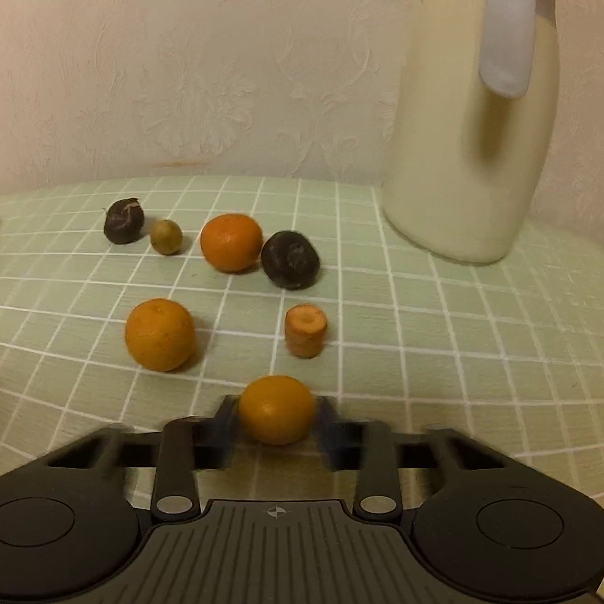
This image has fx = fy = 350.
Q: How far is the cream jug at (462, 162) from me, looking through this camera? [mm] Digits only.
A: 194
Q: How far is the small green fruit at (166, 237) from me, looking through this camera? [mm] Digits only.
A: 243
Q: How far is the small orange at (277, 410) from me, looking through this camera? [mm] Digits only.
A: 124
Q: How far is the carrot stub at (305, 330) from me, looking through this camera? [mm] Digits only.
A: 181
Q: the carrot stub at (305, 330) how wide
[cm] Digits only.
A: 2.3
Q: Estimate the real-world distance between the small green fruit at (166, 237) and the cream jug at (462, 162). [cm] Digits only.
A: 21.9
